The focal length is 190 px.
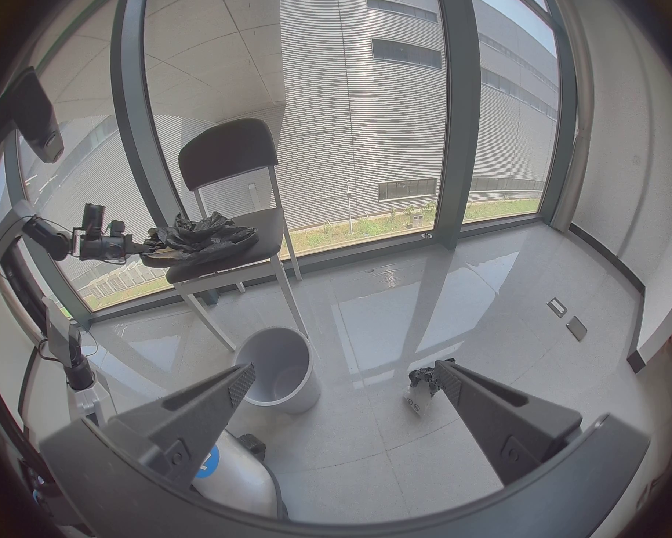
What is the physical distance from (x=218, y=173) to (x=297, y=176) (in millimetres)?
367

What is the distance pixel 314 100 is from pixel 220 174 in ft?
1.666

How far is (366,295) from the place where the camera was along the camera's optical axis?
0.915m

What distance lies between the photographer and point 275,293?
97.9cm

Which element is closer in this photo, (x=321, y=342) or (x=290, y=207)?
(x=321, y=342)

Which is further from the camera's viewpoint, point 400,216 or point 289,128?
point 400,216

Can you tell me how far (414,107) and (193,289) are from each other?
1.228 m

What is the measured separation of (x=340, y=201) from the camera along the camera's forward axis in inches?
38.30

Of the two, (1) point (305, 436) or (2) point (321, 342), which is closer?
(1) point (305, 436)

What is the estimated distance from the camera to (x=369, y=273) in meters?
1.029

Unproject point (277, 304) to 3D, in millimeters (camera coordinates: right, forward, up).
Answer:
(-293, 920, -178)

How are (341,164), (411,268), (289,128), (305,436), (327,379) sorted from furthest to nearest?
(411,268) → (341,164) → (289,128) → (327,379) → (305,436)

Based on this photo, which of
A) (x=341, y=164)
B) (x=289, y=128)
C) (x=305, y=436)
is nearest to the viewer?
(x=305, y=436)

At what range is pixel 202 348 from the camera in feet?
2.439

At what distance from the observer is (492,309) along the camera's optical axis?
2.401 feet

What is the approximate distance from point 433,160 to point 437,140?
0.114 m

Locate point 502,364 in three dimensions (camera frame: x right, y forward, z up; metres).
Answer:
(0.643, 0.530, -0.369)

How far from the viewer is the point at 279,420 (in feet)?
1.686

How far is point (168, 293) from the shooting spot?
38.26 inches

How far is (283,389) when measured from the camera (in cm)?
59.1

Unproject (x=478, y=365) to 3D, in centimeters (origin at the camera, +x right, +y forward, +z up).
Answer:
(53.5, 55.8, -36.4)

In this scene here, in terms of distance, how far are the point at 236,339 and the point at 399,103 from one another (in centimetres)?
136.2

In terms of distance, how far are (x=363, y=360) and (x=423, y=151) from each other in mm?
1082
